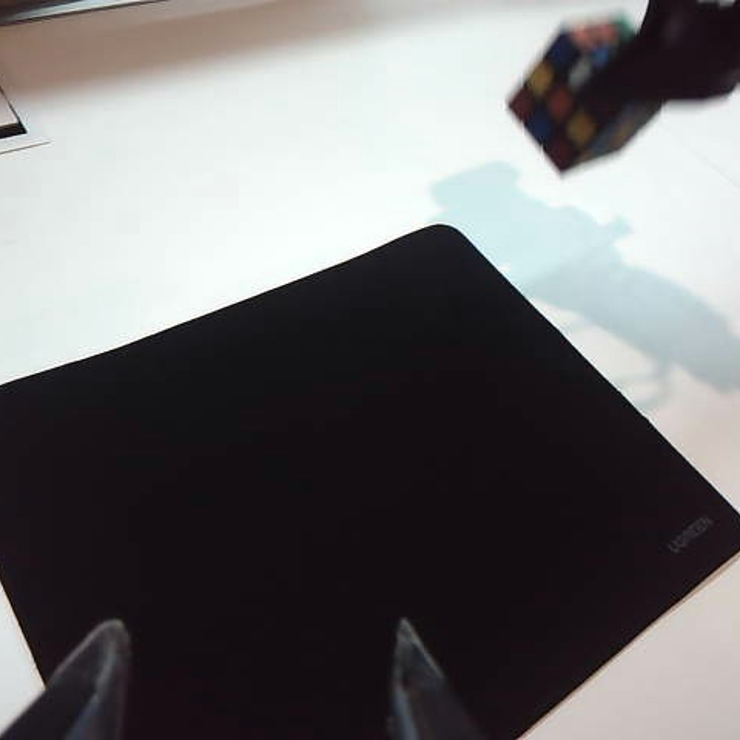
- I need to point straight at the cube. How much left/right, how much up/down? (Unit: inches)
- Go 6 inches right and 0 inches up.
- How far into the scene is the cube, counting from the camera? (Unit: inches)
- About 15 inches from the camera.
